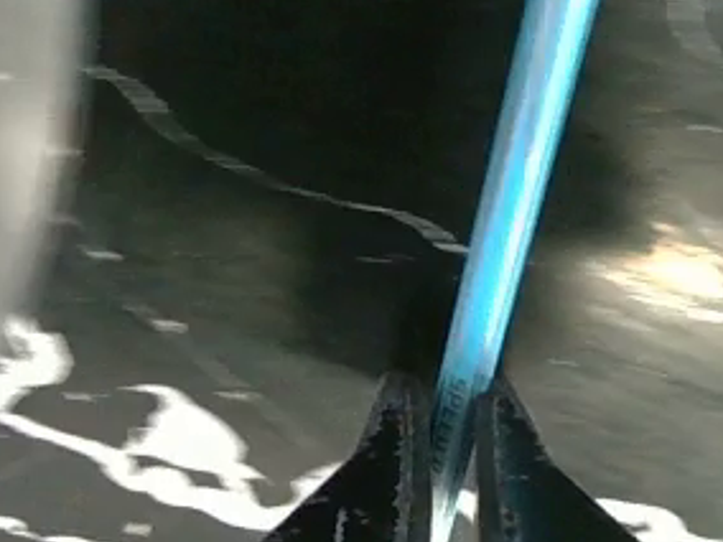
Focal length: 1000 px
[request] Quick one: depth of the point at (70, 209)?
[reply] Approximately 14.6 centimeters.
[request] Is the point at (230, 400) more distant from the camera than 40 centimeters? Answer yes or no.
[reply] no
[request] Depth of the point at (393, 202) from the viewer?
[reply] That's 14.0 centimeters.
[request] Which is more close to camera, the point at (571, 26) or the point at (16, 507)?
[reply] The nearer one is the point at (571, 26).
